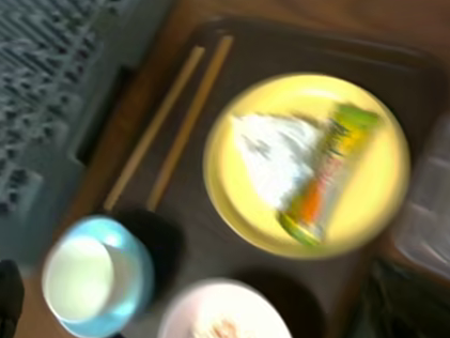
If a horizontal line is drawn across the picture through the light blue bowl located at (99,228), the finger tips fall below it.
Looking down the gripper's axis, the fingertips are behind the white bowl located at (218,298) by 17 cm.
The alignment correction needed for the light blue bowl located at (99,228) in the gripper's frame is 9 cm left and 15 cm down.
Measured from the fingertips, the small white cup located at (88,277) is 25 cm away.
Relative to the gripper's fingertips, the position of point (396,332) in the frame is lower.
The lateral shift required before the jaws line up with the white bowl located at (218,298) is 3 cm right.
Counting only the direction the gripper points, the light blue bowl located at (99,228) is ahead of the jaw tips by 24 cm.
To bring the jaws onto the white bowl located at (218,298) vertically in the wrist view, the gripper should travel 18 cm down.
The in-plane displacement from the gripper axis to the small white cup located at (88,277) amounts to 9 cm left and 15 cm down.
